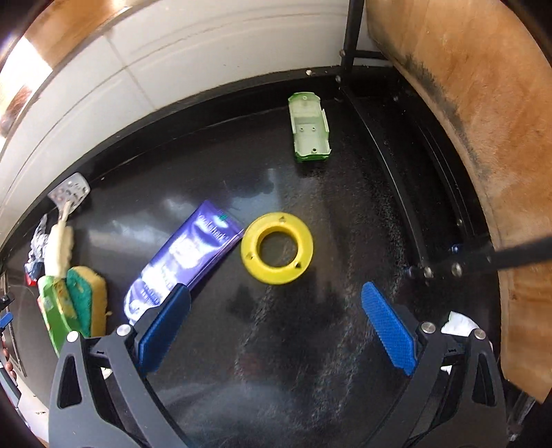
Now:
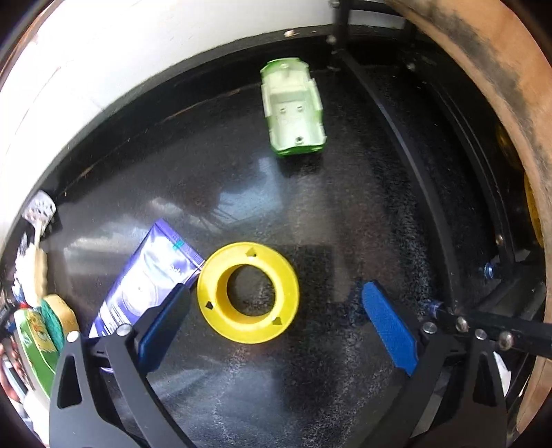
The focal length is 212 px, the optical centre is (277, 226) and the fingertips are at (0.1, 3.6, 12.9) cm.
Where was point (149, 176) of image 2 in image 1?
[193, 168]
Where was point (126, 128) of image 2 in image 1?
[177, 128]
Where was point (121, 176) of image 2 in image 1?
[167, 167]
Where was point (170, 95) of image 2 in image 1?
[217, 108]
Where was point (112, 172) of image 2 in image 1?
[156, 163]
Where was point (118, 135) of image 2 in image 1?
[167, 133]
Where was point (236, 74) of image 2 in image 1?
[269, 99]
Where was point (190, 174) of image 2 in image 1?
[231, 169]
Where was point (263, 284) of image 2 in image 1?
[286, 246]
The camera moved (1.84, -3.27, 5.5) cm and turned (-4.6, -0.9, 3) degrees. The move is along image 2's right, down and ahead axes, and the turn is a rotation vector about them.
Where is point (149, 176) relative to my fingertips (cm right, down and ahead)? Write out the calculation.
In image 1: (193, 168)
Lens distortion: too large to triangulate
Depth ≈ 14.5 cm
Right of the camera ≈ -10.3 cm
Down from the camera ≈ -4.1 cm
From the fingertips = (right, down, depth) - fingertips = (-10.3, -4.1, 14.5) - (0.1, 3.6, 12.9) = (-10.4, -7.7, 1.6) cm
Between the fingers? no
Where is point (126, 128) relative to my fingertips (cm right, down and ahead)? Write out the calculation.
In image 1: (177, 128)
Lens distortion: too large to triangulate
Depth ≈ 14.8 cm
Right of the camera ≈ -14.5 cm
Down from the camera ≈ -9.5 cm
From the fingertips = (right, down, depth) - fingertips = (-14.5, -9.5, 14.8) - (0.1, 3.6, 12.9) = (-14.6, -13.1, 1.9) cm
Between the fingers? no
